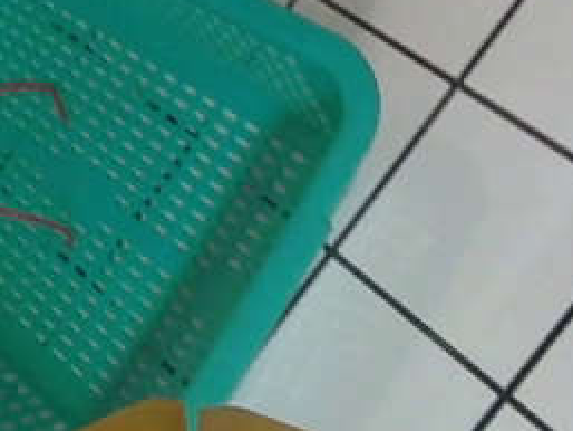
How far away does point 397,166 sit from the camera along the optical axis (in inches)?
17.03

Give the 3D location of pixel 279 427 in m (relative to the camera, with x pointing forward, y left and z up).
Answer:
(0.085, 0.001, -0.019)

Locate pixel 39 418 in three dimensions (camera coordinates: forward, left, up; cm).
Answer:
(45.8, 12.9, -10.5)

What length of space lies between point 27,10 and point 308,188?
291 millimetres

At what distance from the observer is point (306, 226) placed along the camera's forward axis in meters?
0.33

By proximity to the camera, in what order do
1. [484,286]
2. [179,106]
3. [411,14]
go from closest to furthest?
1. [484,286]
2. [411,14]
3. [179,106]

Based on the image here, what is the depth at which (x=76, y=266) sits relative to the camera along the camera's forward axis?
492 mm

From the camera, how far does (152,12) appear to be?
439 mm

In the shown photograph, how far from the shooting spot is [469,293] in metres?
0.41

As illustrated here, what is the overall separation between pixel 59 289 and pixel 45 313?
0.02 meters

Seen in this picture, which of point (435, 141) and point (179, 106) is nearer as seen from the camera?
point (435, 141)

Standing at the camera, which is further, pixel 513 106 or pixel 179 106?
pixel 179 106

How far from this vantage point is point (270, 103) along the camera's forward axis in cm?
44.7

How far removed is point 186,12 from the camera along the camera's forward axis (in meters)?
0.40

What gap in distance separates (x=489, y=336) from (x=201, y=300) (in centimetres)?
14.2

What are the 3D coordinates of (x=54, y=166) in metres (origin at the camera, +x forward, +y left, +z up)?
(0.508, 0.137, 0.029)

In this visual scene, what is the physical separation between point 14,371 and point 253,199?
0.543 ft

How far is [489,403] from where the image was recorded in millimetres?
402

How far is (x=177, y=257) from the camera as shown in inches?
18.43

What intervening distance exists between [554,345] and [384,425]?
8.3 cm

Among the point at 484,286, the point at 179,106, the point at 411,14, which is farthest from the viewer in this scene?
the point at 179,106

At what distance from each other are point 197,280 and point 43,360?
10.5 cm
